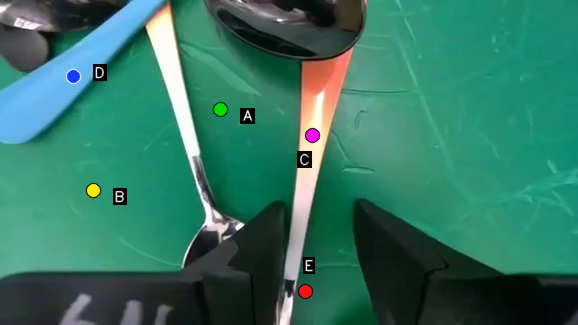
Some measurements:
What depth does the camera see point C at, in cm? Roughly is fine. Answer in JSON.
{"result_cm": 11}
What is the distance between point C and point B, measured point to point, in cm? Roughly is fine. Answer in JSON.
{"result_cm": 9}
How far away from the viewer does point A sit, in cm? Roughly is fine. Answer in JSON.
{"result_cm": 11}
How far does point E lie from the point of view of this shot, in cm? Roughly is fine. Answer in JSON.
{"result_cm": 12}
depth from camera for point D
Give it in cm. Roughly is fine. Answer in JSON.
{"result_cm": 11}
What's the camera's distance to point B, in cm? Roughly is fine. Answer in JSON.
{"result_cm": 11}
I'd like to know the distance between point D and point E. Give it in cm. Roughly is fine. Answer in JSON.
{"result_cm": 12}
